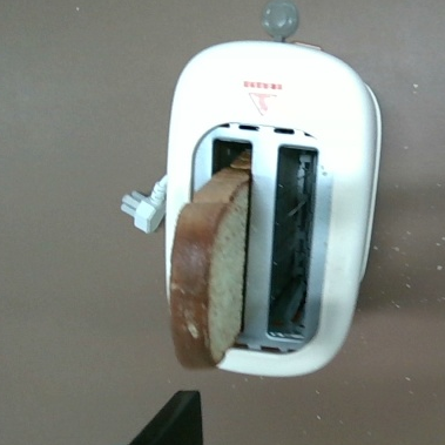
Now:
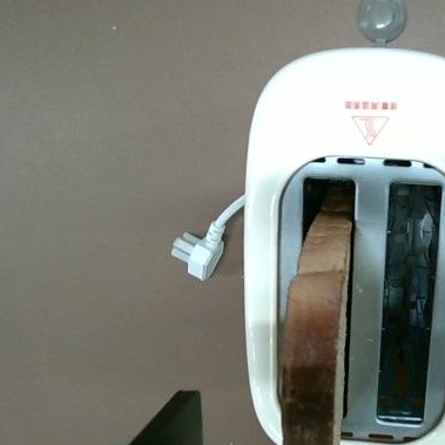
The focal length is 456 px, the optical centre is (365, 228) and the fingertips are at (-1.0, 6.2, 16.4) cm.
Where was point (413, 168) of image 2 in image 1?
[296, 135]
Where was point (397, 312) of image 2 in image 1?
[286, 252]
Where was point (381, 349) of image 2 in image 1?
[271, 279]
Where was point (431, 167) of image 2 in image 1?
[309, 135]
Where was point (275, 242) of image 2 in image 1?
[189, 188]
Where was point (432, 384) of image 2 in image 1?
[310, 307]
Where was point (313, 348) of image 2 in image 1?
[194, 251]
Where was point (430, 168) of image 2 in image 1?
[309, 136]
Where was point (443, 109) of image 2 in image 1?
[318, 91]
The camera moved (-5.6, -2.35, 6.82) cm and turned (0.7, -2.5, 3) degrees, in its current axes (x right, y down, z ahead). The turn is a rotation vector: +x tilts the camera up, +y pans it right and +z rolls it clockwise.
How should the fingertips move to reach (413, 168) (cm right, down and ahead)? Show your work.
Same point in image 1: (296, 135)
Lens distortion: small
With the camera's turn undone = (296, 135) rotated by (-0.7, 2.5, -3) degrees = (312, 144)
Parallax in x = 312 - 413 = -101 px
Pixels from centre = 312 - 365 = -53 px
Depth = (focal length × move right - pixels from centre × move ahead) / parallax = (456 × (-5.6) - (-53) × 6.82) / (-101) = (-2553.6 - (-361.46)) / (-101) = -2192.14 / (-101) = 21.7 cm
Right of the camera = (x - centre x) × depth / focal length = (413 - 365) × 21.7 / 456 = 2.3 cm
Down from the camera = (y - centre y) × depth / focal length = (168 - 228) × 21.7 / 456 = -2.9 cm
From the fingertips = (right, down, depth) - fingertips = (2.3, -2.9, 21.7) - (-1.0, 6.2, 16.4) = (3.3, -9.1, 5.3) cm
Between the fingers? no
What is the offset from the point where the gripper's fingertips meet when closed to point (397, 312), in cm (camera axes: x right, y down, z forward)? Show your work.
Same point in image 1: (286, 252)
Lens distortion: small
With the camera's turn undone = (286, 252) rotated by (-0.7, 2.5, -3) degrees = (308, 261)
Parallax in x = 308 - 397 = -89 px
Pixels from centre = 308 - 365 = -57 px
Depth = (focal length × move right - pixels from centre × move ahead) / parallax = (456 × (-5.6) - (-57) × 6.82) / (-89) = (-2553.6 - (-388.74)) / (-89) = -2164.86 / (-89) = 24.3 cm
Right of the camera = (x - centre x) × depth / focal length = (397 - 365) × 24.3 / 456 = 1.7 cm
Down from the camera = (y - centre y) × depth / focal length = (312 - 228) × 24.3 / 456 = 4.5 cm
From the fingertips = (right, down, depth) - fingertips = (1.7, 4.5, 24.3) - (-1.0, 6.2, 16.4) = (2.7, -1.7, 7.9) cm
Between the fingers? no
